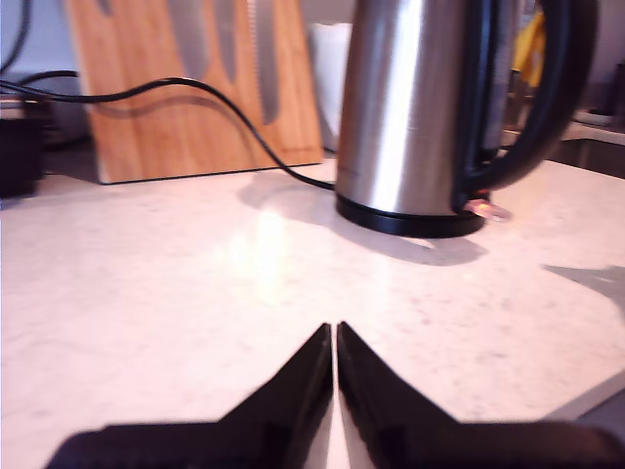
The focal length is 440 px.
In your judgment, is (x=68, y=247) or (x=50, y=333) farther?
(x=68, y=247)

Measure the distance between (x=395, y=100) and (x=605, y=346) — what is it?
22.8 centimetres

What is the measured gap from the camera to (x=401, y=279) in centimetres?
31.5

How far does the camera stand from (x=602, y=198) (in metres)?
0.538

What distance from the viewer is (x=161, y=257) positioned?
1.071 ft

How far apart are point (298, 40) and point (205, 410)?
54.4cm

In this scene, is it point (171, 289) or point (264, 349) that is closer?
point (264, 349)

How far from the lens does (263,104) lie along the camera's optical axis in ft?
1.925

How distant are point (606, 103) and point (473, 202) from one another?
1.130 m

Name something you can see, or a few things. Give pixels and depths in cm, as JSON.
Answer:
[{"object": "kettle", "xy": [410, 107], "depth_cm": 35.4}]

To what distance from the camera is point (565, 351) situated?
0.809 ft

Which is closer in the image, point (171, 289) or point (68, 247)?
point (171, 289)

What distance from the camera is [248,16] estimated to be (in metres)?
0.564

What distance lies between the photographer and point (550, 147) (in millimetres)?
312

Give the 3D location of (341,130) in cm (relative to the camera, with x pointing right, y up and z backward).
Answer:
(1.7, 10.8, -42.2)

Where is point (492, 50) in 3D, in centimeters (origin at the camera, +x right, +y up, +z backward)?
(12.3, 14.1, -32.4)

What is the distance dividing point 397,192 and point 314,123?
0.959ft

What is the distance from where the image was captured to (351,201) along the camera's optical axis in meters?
0.414
